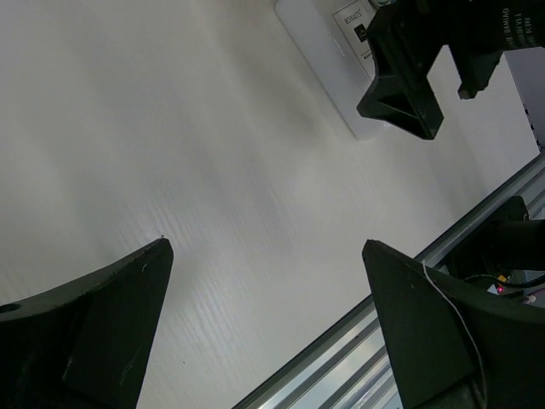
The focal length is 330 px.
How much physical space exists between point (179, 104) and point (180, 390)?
0.222m

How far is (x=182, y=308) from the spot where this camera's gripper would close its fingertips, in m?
0.136

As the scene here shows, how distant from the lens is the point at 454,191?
1.415 ft

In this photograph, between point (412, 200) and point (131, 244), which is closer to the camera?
point (131, 244)

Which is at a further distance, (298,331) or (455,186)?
(455,186)

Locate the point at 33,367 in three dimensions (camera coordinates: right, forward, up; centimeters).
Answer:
(-4.7, 6.4, -3.1)

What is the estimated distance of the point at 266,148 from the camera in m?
0.305

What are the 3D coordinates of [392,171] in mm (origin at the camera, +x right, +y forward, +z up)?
(136, 380, 41)

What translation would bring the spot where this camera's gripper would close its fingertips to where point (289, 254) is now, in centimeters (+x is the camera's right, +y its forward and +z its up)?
(1.7, 15.4, -2.3)

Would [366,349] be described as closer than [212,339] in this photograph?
No

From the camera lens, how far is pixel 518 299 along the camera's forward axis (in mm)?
461

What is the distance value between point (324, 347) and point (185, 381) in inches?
5.07

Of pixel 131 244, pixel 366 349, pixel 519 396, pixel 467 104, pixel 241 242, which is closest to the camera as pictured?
pixel 519 396

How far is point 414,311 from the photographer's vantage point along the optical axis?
3.98 inches

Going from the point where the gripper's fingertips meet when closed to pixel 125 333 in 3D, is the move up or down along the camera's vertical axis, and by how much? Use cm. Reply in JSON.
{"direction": "down", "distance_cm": 2.0}

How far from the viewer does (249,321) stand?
277 millimetres

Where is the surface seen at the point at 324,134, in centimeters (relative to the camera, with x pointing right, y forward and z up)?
(5.2, 33.9, 7.5)

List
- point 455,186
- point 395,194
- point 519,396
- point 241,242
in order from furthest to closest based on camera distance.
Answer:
point 455,186
point 395,194
point 241,242
point 519,396

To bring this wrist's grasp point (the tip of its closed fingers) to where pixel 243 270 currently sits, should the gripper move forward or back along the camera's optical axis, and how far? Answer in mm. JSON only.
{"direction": "forward", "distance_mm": 130}

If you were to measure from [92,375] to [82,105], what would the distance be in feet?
0.698

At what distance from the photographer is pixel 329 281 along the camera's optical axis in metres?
0.320

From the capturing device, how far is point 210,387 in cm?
25.5

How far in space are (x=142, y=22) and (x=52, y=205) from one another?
0.160 m

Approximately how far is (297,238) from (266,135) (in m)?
0.099

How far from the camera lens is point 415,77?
0.213m

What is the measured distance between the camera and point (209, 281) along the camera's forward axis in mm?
265

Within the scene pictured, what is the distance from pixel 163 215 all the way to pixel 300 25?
23.2 cm
